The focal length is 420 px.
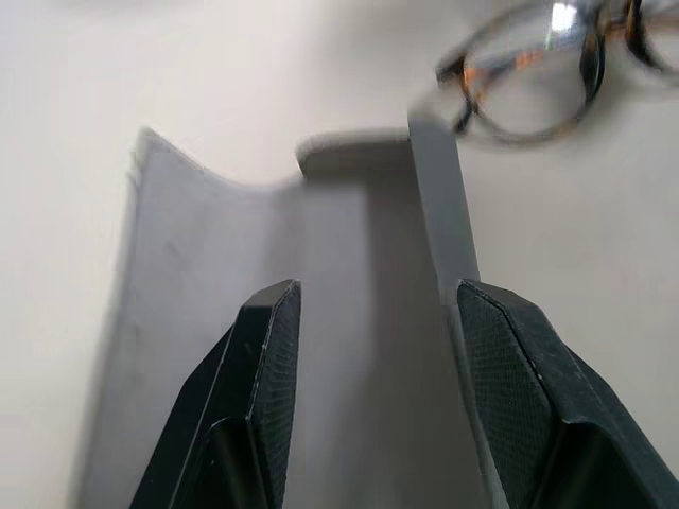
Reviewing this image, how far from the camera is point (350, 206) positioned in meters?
0.164

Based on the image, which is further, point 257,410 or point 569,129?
point 569,129

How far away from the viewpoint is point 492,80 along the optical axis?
177 millimetres

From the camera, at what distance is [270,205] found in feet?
0.569

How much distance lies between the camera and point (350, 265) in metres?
0.153

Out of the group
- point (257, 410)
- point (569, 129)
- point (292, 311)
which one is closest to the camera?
point (257, 410)

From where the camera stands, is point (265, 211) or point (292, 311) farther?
point (265, 211)

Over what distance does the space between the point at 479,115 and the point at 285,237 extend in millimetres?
93

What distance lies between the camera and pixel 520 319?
0.240 feet

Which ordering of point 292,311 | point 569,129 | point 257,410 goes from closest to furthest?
point 257,410 < point 292,311 < point 569,129

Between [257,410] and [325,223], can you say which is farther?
[325,223]

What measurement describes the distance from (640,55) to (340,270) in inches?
5.82

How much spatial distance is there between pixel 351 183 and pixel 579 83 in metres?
0.101

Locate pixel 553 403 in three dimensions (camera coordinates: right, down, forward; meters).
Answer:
(0.031, 0.021, 0.059)

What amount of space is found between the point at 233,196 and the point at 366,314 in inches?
3.13

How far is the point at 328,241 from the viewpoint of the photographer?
16.0cm

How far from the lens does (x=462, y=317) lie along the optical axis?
10.1cm

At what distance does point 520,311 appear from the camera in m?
0.075

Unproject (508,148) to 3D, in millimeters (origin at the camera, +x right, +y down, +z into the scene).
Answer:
(66, -42, 163)

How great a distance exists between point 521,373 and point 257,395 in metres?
0.042

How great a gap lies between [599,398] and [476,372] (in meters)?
0.030

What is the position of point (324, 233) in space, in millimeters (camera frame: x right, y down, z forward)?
(-6, -9, 162)

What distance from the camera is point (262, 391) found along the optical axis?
0.066 m
